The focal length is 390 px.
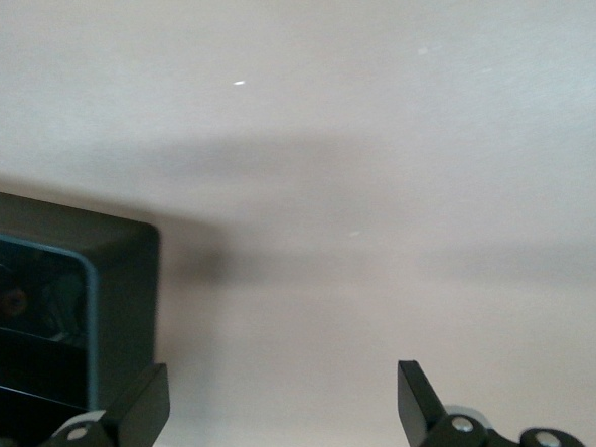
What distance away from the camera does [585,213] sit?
277mm

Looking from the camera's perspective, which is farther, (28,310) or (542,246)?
(28,310)

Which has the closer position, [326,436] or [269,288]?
[269,288]

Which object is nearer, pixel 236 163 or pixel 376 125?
pixel 376 125

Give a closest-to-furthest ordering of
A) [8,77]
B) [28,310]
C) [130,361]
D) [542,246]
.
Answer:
[542,246] < [130,361] < [8,77] < [28,310]

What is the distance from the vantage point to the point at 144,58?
0.309 metres

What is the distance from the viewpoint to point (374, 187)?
301mm

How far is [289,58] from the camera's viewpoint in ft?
0.949

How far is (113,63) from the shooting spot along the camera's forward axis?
314 millimetres

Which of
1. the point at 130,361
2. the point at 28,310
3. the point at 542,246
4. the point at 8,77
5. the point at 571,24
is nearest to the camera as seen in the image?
the point at 571,24

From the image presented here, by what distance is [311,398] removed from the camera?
0.357 meters

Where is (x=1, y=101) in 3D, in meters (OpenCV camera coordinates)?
(-0.253, -0.105, 0.339)

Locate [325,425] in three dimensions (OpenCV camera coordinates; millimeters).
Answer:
(26, 189, 361)

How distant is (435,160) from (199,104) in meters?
0.187

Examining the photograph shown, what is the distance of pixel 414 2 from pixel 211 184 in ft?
0.662

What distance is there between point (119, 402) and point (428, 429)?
0.305 ft

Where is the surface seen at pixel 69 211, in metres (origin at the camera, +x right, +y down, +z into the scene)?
(-0.194, -0.010, 0.336)

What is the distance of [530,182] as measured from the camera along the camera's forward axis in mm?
279

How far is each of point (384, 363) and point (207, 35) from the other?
30.3cm

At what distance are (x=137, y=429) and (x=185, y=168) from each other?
234 mm

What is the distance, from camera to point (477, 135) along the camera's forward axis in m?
0.278

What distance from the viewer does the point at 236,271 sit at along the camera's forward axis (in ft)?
1.111

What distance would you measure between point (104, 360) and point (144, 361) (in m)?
0.079
